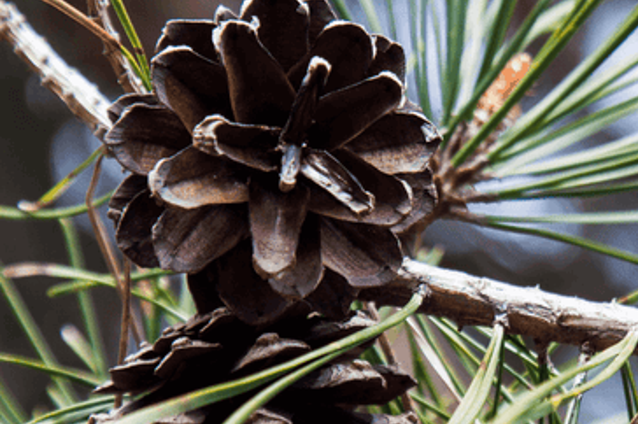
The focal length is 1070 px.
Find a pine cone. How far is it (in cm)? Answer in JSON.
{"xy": [270, 155], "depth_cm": 14.5}
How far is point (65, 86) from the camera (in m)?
0.164
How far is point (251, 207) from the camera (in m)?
0.142
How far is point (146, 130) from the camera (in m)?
0.144
